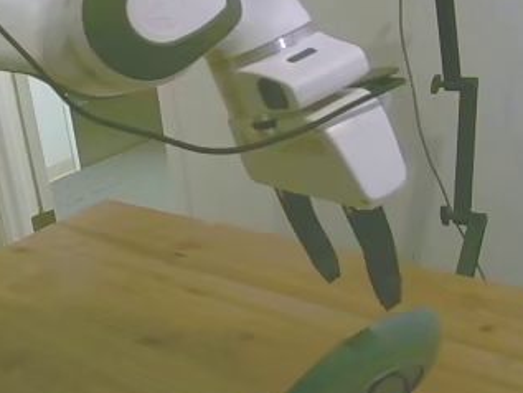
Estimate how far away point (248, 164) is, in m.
0.595
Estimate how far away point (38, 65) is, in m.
0.510
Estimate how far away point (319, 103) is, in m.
0.434
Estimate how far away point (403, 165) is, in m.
0.431
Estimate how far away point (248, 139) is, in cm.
57.5
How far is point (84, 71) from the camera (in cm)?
46.3
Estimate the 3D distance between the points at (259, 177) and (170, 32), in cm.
21.3
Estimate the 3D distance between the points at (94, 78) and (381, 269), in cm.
25.4
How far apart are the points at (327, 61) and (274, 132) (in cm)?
10.0
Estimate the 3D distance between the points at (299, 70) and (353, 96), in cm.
4.0
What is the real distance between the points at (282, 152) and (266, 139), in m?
0.028
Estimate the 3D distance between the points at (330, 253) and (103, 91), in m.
0.248
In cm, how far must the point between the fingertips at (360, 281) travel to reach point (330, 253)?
4.3
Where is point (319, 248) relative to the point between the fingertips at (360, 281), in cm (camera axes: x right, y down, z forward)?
-2.8, -2.1, 3.2
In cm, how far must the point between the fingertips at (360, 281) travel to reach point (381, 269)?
5.9
